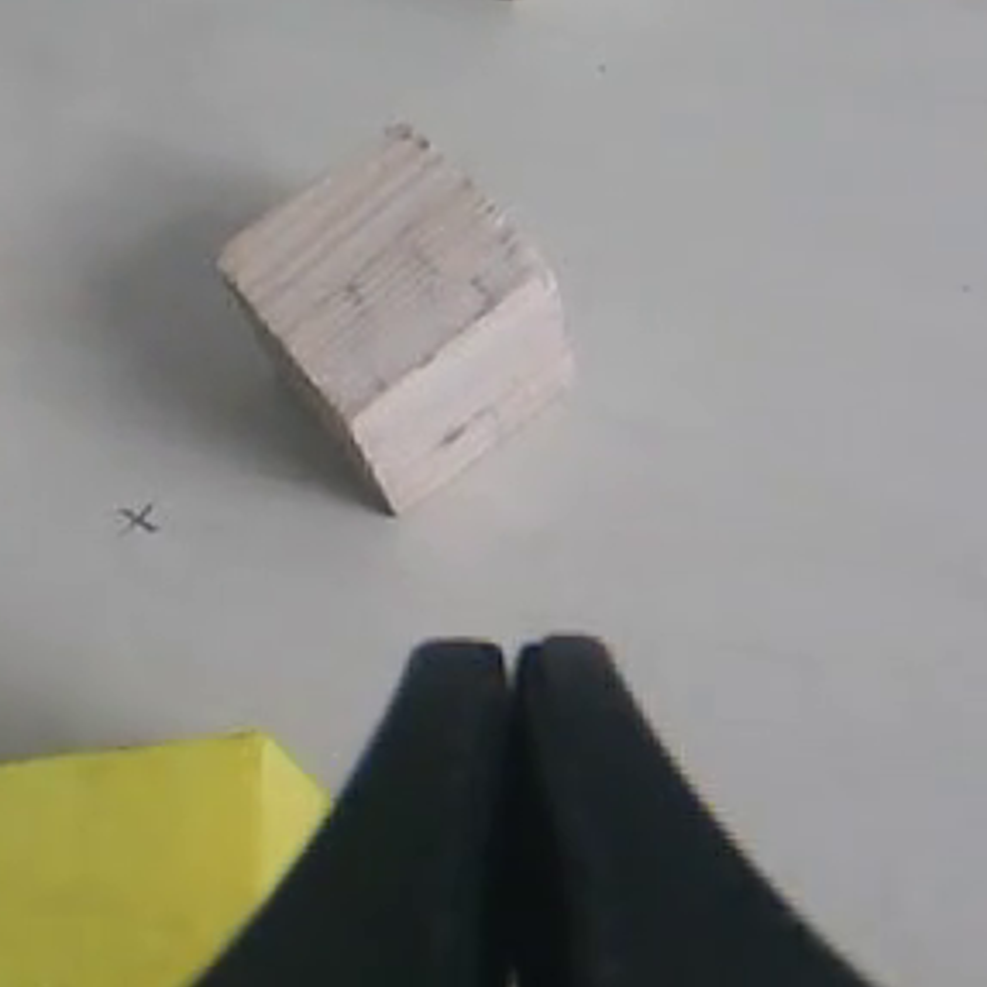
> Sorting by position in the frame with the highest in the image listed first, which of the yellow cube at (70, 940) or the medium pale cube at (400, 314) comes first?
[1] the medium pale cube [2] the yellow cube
1
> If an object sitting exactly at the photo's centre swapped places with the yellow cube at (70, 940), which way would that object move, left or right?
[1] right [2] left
2
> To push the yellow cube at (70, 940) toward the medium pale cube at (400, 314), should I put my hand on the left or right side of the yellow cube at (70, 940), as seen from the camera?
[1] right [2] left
2
